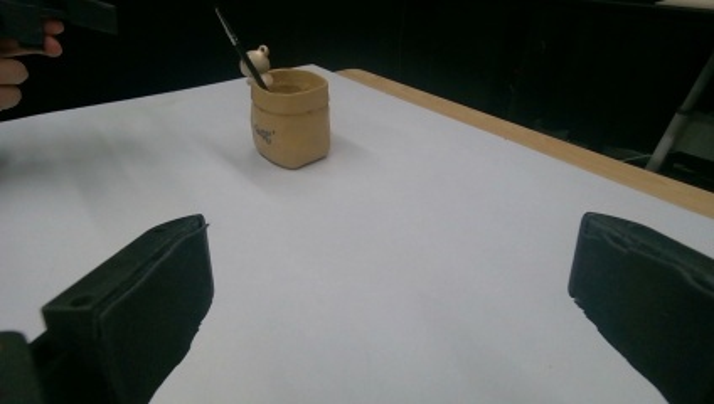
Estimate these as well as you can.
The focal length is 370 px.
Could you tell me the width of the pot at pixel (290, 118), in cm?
8 centimeters
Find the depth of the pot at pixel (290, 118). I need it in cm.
33 centimeters
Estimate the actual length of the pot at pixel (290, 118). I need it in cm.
11 centimeters
